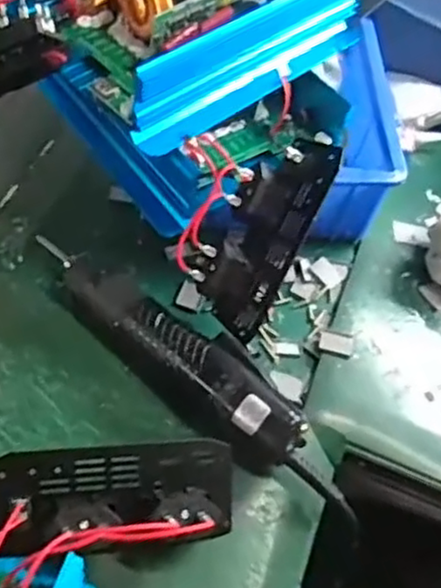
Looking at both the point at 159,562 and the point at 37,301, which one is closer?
the point at 159,562

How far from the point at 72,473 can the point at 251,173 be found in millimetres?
220

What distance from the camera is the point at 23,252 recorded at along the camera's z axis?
20.12 inches

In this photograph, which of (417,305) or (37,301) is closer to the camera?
(37,301)

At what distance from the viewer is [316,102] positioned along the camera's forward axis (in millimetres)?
499

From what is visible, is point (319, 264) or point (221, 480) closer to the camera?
point (221, 480)

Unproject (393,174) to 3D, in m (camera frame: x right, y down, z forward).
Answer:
(0.127, -0.089, 0.510)

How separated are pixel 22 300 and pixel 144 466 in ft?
0.538

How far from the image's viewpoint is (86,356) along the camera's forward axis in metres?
0.468

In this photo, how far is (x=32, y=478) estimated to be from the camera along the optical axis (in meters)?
0.385

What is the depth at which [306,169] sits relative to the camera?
0.448m

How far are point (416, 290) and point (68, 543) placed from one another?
33.6 cm

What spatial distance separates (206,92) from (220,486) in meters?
0.248

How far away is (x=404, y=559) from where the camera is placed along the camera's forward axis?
116.5cm

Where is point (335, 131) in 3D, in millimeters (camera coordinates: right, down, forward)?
(83, -119, 496)

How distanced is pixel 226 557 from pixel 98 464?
94 millimetres

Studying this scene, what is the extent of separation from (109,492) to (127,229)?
228mm

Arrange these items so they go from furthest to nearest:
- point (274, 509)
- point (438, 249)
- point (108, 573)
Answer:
point (438, 249) → point (274, 509) → point (108, 573)

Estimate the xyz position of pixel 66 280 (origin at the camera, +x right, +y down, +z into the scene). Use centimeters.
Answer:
(-11.4, -1.0, 49.0)

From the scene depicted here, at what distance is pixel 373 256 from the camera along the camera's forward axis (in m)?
0.564

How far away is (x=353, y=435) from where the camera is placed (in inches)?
18.86

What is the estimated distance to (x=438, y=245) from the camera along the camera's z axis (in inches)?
21.22

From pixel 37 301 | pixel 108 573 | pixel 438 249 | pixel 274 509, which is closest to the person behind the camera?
pixel 108 573
